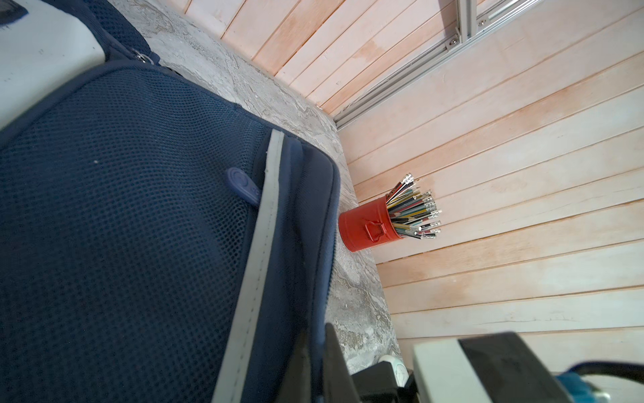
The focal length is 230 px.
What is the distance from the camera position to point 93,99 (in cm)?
11.5

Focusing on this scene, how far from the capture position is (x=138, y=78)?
137 mm

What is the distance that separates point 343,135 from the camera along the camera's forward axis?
74.4 cm

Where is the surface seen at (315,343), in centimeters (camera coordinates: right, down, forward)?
(0.0, 4.4, 7.8)

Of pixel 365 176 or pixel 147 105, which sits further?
pixel 365 176

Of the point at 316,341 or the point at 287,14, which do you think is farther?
the point at 287,14

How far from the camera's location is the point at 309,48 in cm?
49.1

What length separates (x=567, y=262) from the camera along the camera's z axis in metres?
0.468

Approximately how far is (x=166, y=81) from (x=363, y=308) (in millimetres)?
481

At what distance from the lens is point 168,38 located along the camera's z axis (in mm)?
302

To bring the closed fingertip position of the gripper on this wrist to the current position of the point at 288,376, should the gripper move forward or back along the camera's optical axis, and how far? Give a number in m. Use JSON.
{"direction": "back", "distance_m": 0.027}

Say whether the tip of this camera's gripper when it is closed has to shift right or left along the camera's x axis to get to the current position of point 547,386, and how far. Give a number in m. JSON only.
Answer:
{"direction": "right", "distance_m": 0.078}

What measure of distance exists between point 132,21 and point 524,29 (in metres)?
0.744

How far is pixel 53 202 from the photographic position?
89mm

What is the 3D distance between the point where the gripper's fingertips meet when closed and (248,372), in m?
0.031

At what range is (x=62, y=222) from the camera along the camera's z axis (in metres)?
0.089

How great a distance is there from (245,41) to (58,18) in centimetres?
37.1

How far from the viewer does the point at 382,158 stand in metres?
0.680

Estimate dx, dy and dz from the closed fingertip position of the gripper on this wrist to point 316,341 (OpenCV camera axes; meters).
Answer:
(0.001, -0.008, -0.016)

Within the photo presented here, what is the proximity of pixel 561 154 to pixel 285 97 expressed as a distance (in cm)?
60.1

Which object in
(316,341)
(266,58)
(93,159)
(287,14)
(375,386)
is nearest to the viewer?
(316,341)

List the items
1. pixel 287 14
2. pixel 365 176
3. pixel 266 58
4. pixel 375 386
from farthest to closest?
pixel 365 176 → pixel 266 58 → pixel 287 14 → pixel 375 386

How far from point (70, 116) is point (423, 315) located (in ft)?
2.381

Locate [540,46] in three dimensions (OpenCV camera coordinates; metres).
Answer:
(0.491, -0.329, 0.493)

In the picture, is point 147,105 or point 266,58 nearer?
point 147,105

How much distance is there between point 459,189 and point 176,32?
2.121 ft

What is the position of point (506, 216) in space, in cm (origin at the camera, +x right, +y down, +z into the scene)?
(44.4, 1.9, 52.3)
